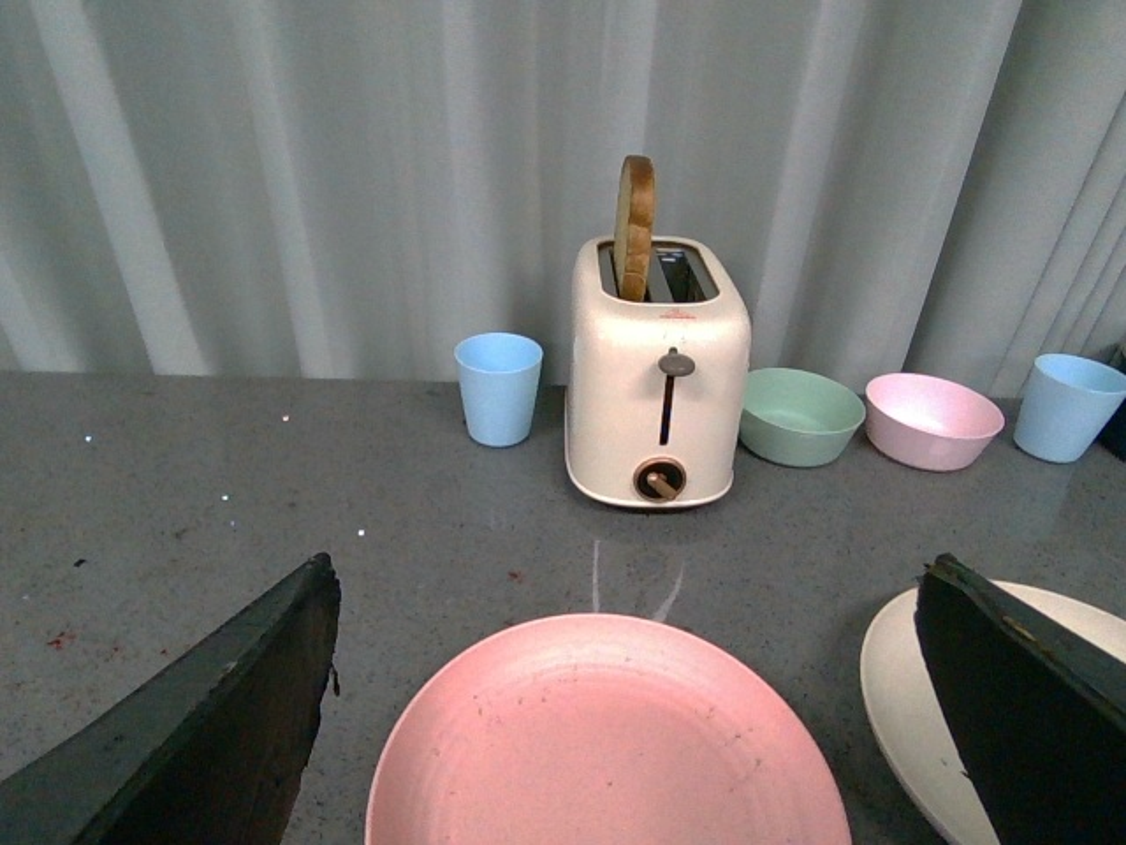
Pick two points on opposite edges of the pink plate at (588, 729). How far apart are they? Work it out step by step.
Physical size ≈ 21.7 cm
Edge pixels: (394, 729), (804, 729)
Apparent size = 804 − 394 = 410 px
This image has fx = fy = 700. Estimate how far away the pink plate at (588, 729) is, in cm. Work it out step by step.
Depth = focal length × physical size / apparent size = 700 × 21.7 / 410 = 37.0 cm
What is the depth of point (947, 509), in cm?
58.4
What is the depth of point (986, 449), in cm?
66.8
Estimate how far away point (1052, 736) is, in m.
0.07
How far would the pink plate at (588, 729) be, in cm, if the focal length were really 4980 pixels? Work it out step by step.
Depth = focal length × physical size / apparent size = 4980 × 21.7 / 410 = 263.6 cm
